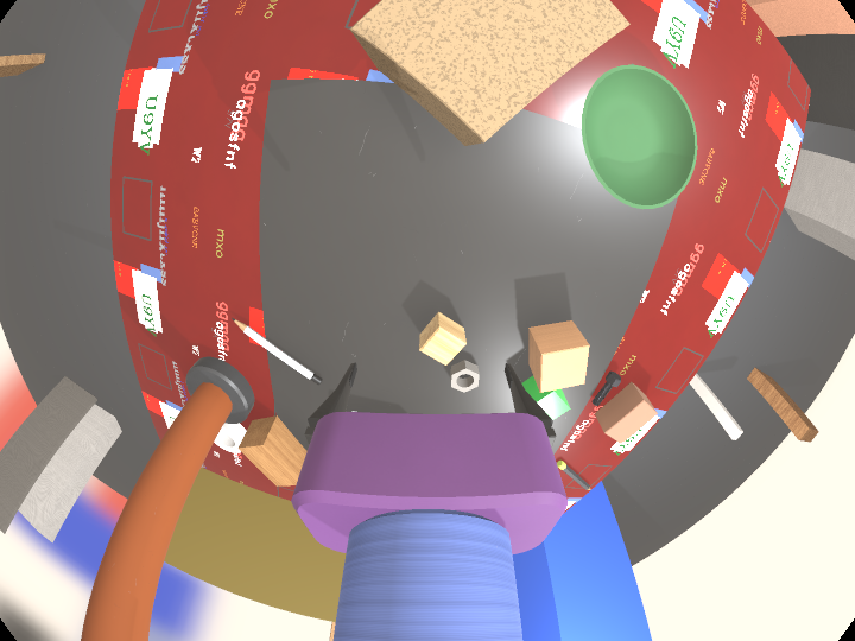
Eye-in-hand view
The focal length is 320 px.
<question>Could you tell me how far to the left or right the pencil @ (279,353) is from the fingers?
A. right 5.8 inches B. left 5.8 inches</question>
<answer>B</answer>
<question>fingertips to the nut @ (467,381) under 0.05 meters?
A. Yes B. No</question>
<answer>B</answer>
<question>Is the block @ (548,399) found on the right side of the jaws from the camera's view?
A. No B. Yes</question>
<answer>B</answer>
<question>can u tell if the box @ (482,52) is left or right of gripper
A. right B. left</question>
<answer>A</answer>
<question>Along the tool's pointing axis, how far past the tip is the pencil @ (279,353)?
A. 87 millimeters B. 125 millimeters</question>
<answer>A</answer>
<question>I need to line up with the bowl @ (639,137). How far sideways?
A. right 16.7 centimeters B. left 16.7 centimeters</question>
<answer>A</answer>
